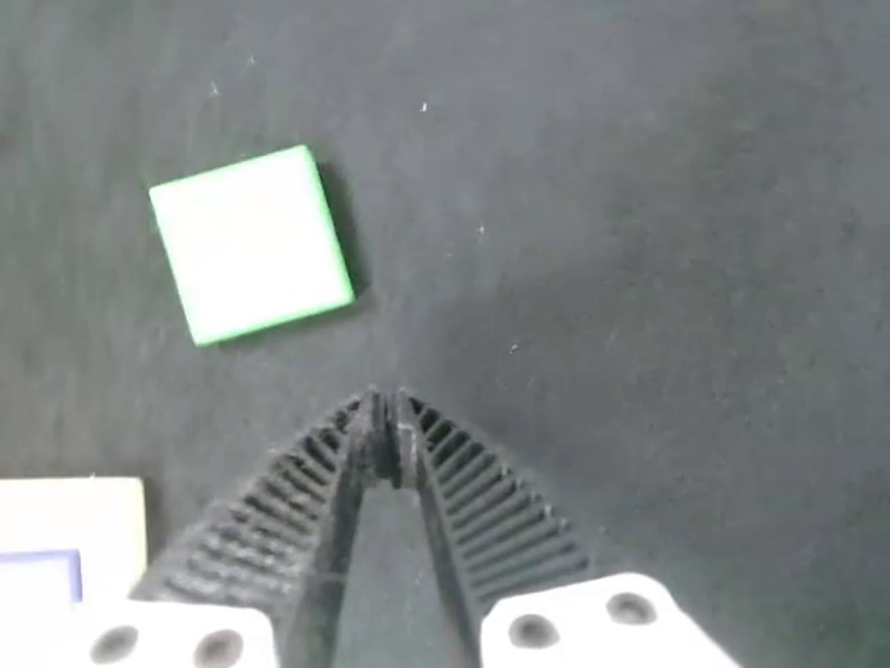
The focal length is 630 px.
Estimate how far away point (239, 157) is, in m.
0.147
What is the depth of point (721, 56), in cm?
14.5
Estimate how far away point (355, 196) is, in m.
0.146
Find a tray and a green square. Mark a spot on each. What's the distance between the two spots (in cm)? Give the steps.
Tray: pixel (61, 512), depth ≈ 14.7 cm
Green square: pixel (251, 244), depth ≈ 13.7 cm
Gap in the image plane ≈ 7.7 cm
Depth gap = 14.7 - 13.7 = 1.0 cm
Distance = √(gap in the image plane² + depth gap²) = √(7.7² + 1.0²) = 7.8 cm
